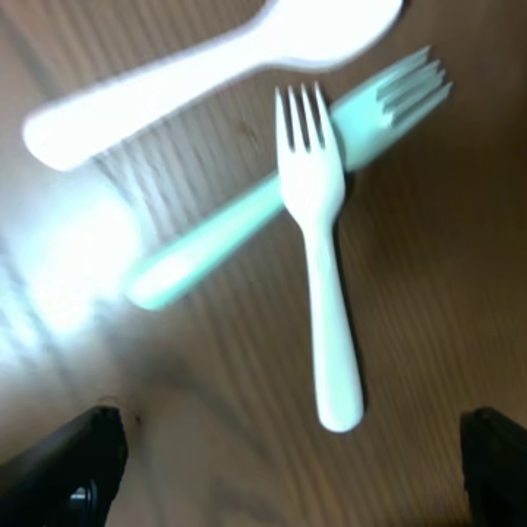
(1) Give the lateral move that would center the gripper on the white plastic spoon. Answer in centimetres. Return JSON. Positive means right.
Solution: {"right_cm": 0.8}
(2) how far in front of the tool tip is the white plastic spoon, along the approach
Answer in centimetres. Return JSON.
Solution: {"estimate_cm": 13.5}
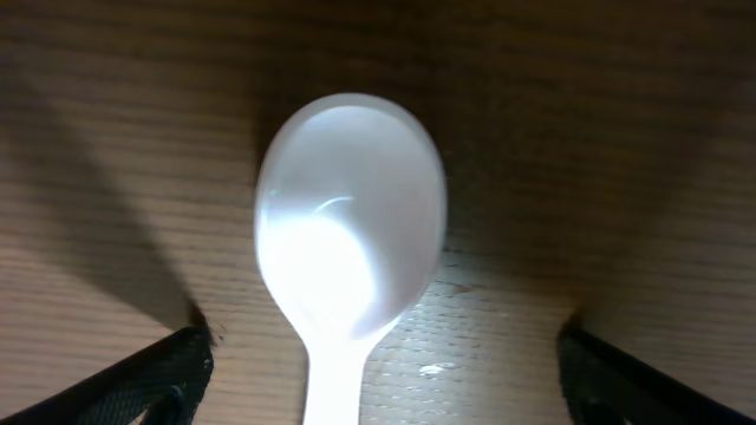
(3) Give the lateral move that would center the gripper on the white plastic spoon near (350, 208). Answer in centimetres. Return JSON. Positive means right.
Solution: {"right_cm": -0.4}
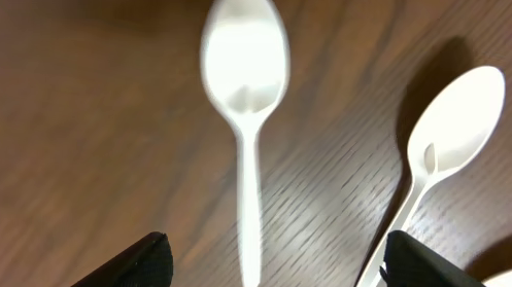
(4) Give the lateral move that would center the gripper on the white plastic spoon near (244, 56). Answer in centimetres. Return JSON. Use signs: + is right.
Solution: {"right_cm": -1.3}
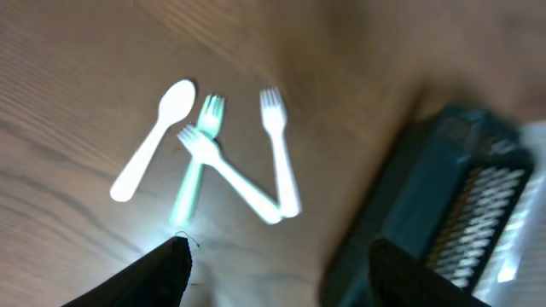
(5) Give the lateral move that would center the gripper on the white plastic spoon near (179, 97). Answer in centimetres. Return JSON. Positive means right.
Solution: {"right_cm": -11.2}
